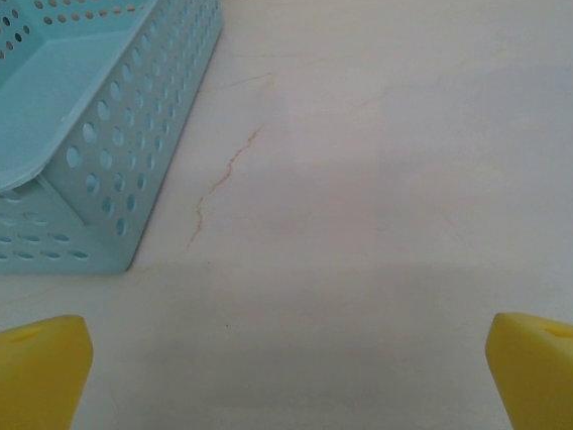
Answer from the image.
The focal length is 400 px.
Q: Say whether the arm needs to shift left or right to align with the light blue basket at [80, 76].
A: left
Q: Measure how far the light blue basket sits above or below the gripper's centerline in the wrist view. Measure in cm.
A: up 1.1
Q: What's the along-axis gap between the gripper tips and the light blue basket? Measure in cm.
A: 27.7
